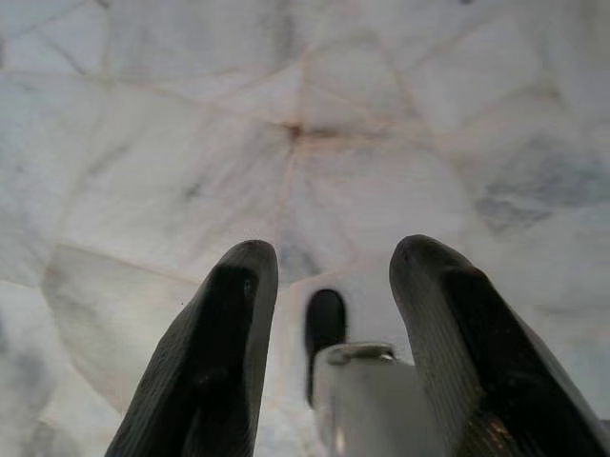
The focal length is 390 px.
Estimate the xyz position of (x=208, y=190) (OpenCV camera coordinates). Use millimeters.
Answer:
(-180, -72, 703)

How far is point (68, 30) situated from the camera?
804mm

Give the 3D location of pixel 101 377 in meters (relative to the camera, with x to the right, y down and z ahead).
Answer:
(-0.356, 0.254, 0.667)

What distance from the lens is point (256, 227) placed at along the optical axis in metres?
0.695

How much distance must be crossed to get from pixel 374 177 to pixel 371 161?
0.102ft

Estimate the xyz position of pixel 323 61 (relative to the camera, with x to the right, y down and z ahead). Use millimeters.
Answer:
(30, -324, 739)

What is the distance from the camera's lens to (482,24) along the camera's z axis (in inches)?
33.17

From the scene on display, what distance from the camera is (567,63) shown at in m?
0.847

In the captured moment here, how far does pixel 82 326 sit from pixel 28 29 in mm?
639

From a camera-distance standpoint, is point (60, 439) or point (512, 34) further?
point (512, 34)

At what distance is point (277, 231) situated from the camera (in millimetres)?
693

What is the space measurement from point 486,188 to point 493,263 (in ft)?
0.486

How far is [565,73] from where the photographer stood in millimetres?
844

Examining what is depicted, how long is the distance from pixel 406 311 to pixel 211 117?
0.700m

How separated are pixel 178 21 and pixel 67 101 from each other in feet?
0.895

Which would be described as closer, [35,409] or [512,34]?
[35,409]

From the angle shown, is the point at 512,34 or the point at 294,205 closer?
the point at 294,205

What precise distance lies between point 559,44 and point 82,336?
3.733ft

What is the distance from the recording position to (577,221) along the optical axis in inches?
29.69

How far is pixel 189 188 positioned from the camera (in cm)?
70.4

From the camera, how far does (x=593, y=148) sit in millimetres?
814
